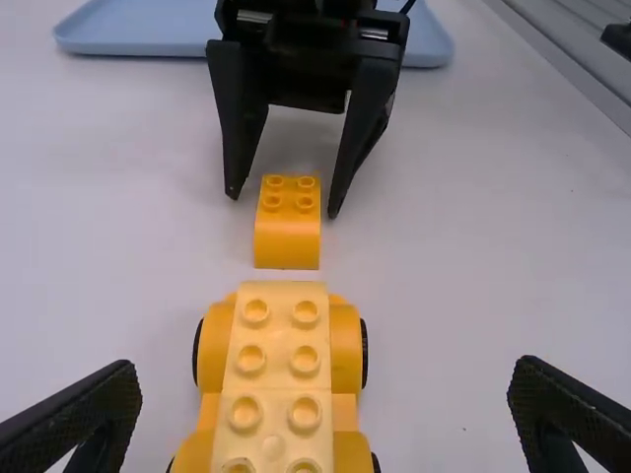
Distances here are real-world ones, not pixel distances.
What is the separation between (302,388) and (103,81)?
1.069 feet

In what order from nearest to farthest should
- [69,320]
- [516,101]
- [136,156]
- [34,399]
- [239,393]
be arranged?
1. [239,393]
2. [34,399]
3. [69,320]
4. [136,156]
5. [516,101]

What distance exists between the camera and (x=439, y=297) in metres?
0.187

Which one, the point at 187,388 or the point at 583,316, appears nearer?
the point at 187,388

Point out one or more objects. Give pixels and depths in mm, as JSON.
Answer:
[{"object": "yellow car", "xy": [275, 335], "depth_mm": 124}]

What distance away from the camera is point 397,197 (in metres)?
0.237

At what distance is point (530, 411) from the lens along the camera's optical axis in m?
0.086

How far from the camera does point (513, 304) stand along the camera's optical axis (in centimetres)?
18.6

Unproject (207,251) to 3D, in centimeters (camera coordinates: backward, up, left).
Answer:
(-19.8, -0.6, 6.0)

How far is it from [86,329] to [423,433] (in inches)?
5.70

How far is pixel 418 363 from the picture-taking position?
6.39 inches

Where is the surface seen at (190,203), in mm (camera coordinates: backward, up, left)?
(-223, 21, 77)

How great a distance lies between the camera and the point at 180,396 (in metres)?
0.147

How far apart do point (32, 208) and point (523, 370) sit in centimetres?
24.8

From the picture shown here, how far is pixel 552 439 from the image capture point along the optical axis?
0.267 feet

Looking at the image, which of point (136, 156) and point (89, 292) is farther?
point (136, 156)

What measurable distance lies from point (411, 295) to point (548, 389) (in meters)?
0.108

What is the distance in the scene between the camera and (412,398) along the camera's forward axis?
15.2 cm
